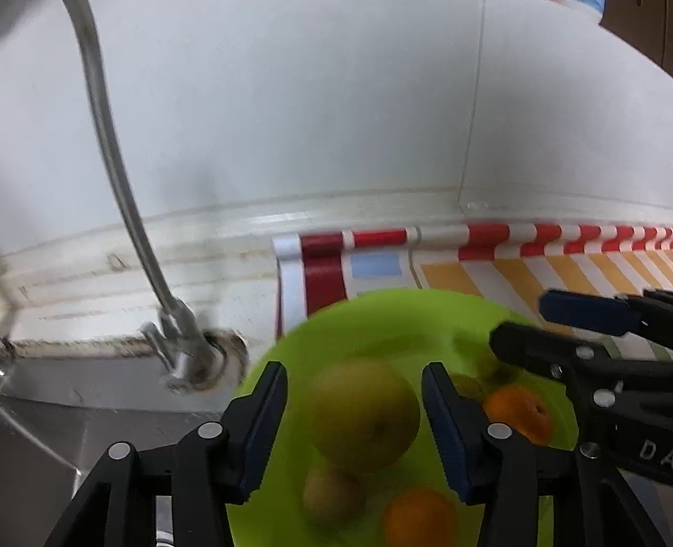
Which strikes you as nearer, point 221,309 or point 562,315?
point 562,315

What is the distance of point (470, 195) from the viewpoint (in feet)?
0.846

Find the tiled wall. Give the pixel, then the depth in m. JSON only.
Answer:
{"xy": [306, 114], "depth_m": 0.204}

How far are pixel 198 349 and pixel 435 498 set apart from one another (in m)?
0.162

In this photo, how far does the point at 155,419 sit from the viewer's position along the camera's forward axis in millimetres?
182

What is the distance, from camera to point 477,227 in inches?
9.75

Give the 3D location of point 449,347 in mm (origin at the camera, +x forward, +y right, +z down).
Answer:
(194, 72, 47)

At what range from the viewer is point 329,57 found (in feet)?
0.588

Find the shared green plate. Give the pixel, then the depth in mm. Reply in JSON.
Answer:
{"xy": [464, 319], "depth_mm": 200}

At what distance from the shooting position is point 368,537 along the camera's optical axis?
0.363 ft

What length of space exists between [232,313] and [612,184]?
412 millimetres

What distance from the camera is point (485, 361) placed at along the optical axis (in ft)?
0.587

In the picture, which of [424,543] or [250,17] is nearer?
[424,543]

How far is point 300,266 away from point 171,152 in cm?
13.8

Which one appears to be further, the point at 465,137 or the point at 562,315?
the point at 465,137

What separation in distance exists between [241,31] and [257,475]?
22.9 centimetres

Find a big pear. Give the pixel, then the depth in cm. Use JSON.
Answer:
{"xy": [366, 414], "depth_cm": 8.7}

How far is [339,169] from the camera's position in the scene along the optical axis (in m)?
0.234

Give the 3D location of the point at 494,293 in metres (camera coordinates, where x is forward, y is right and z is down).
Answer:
(0.241, 0.128, 0.016)

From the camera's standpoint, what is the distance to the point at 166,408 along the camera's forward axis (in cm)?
18.8
